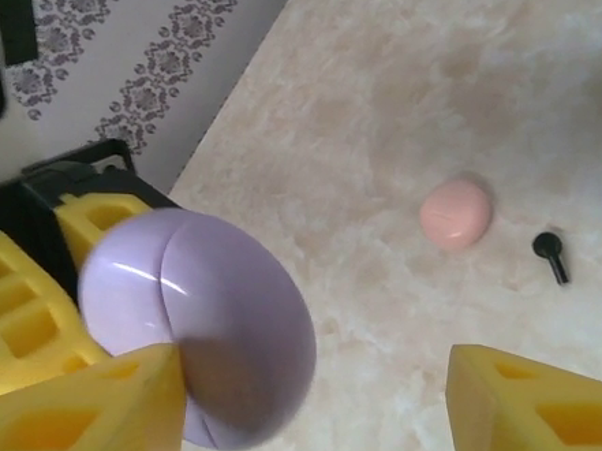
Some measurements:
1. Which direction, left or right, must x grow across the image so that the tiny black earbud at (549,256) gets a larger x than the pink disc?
Right
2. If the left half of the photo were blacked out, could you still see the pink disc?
Yes
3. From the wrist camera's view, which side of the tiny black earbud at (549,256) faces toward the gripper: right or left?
Left
